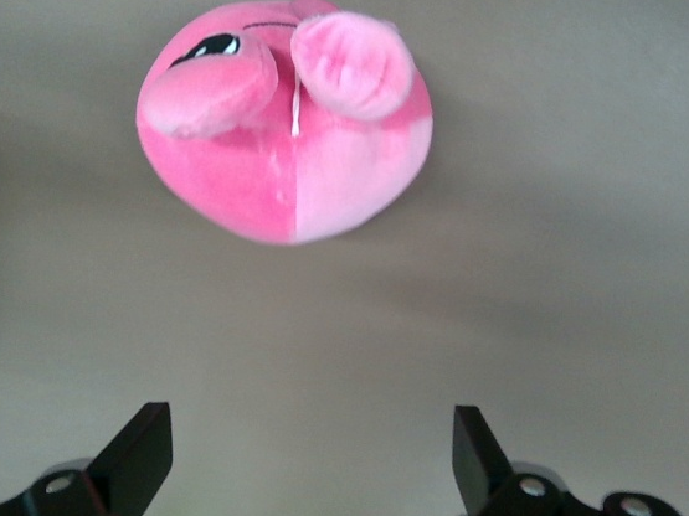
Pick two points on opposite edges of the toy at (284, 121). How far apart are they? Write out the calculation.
True size: about 13.5 cm
Endpoints: (275, 1), (294, 243)
Size in pixels = sqrt((294 - 275)^2 + (243 - 1)^2) = 243 px
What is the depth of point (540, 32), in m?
0.356
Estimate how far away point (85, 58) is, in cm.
36.3
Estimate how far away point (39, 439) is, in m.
0.504
